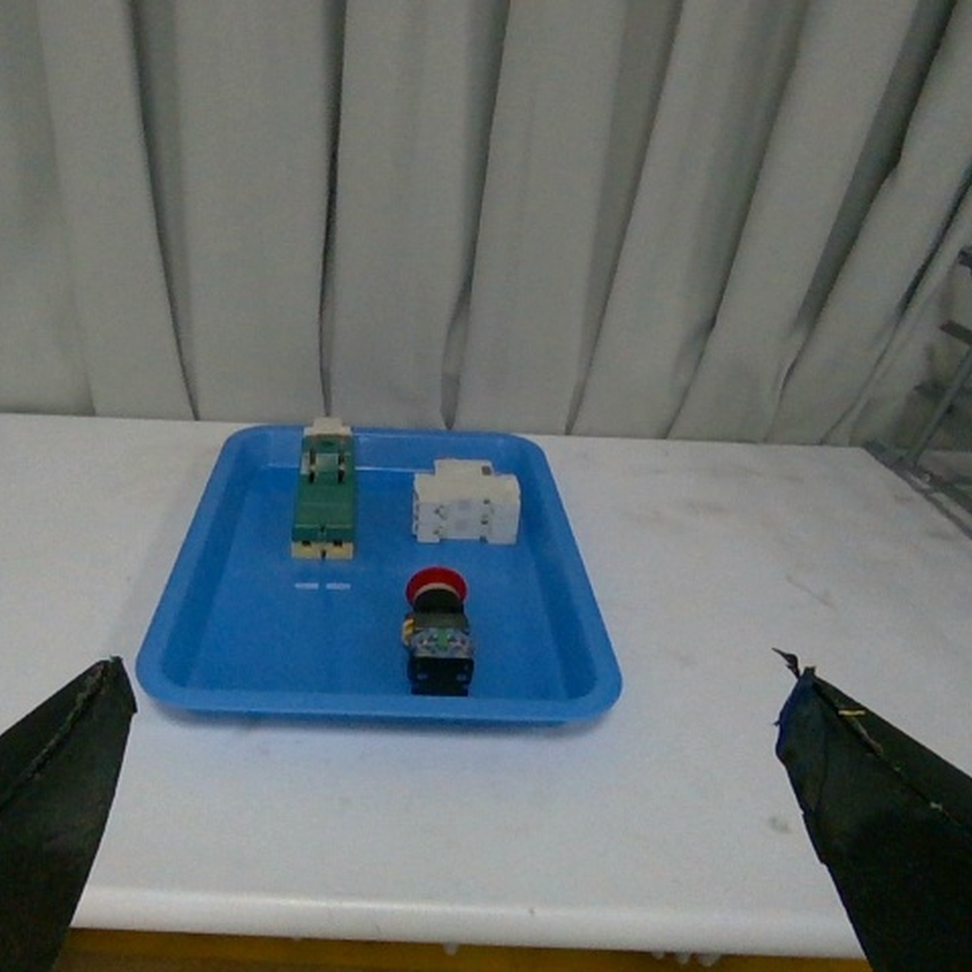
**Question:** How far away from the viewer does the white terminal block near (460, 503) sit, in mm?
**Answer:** 577 millimetres.

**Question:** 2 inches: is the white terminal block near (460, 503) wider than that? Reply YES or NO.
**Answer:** YES.

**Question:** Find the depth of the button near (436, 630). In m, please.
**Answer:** 0.458 metres.

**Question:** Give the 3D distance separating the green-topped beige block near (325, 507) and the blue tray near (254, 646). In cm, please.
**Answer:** 12.5 centimetres.

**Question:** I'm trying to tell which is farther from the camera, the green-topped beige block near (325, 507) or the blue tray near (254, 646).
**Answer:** The green-topped beige block.

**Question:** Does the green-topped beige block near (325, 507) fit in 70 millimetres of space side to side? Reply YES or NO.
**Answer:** YES.

